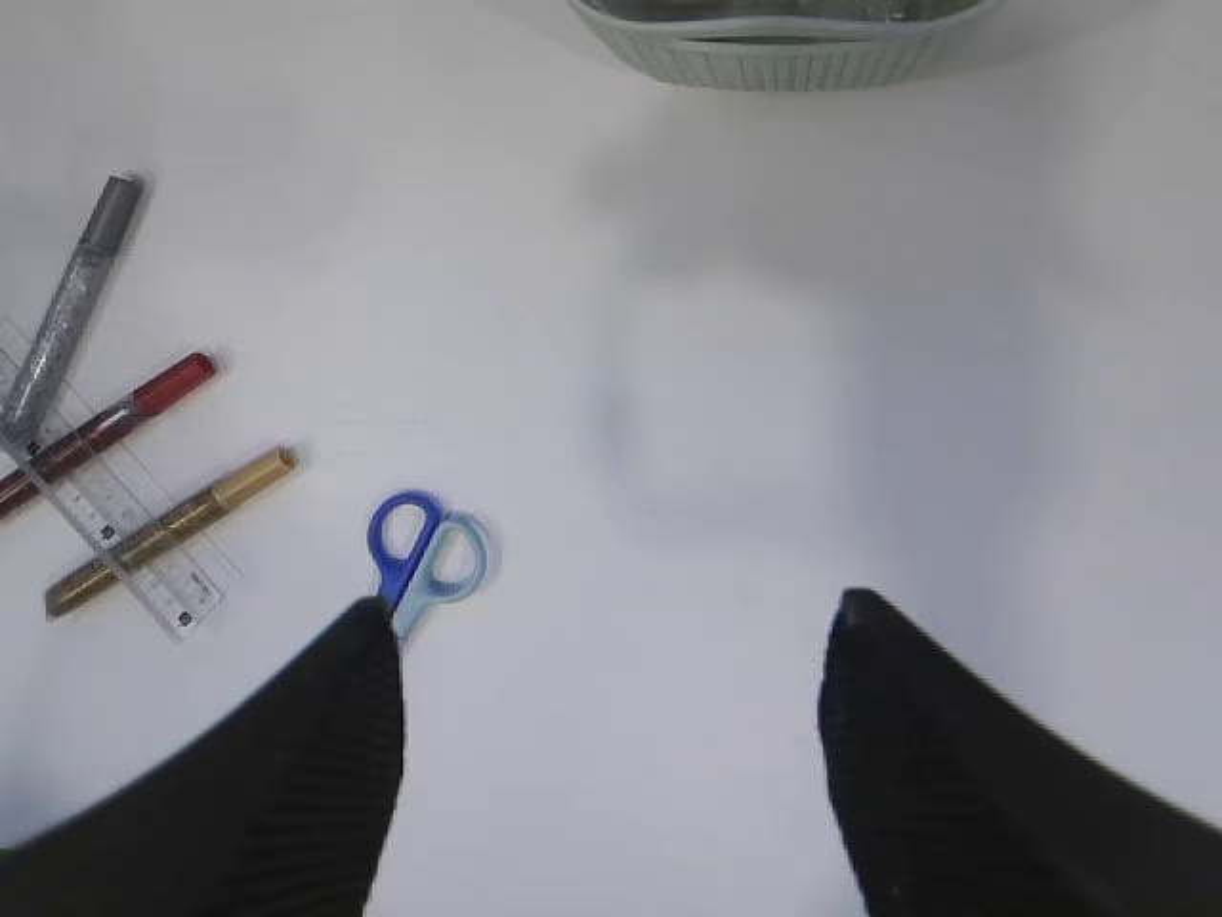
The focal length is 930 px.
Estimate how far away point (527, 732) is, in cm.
38.2
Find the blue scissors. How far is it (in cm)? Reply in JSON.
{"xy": [413, 587], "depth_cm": 38.4}
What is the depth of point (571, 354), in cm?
37.9
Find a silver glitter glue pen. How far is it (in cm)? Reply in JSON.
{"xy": [35, 386], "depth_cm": 41.2}
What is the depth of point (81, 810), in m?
0.419
